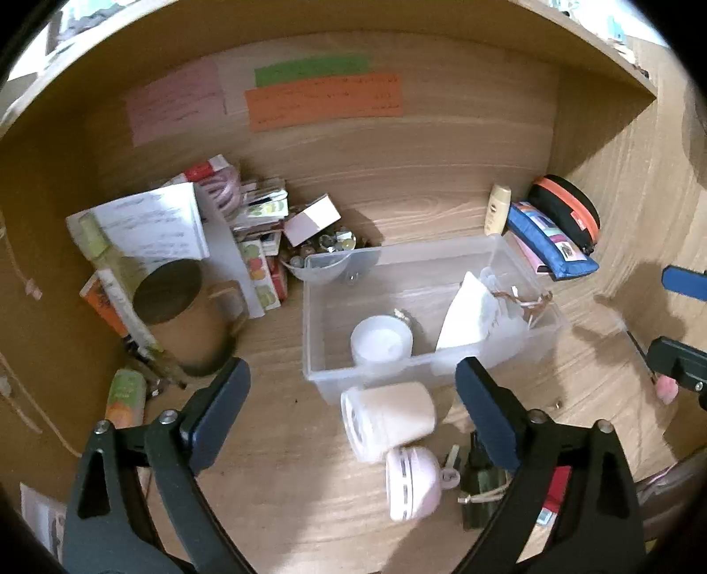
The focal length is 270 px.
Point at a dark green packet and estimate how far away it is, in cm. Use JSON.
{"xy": [479, 485], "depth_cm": 15.5}
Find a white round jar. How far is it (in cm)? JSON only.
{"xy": [382, 342], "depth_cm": 27.4}
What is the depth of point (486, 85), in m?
0.30
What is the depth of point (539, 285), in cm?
25.4
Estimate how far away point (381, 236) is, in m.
0.45
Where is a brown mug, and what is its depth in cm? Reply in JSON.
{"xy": [185, 313], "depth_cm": 22.5}
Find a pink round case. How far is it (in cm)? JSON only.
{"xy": [413, 483], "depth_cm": 14.6}
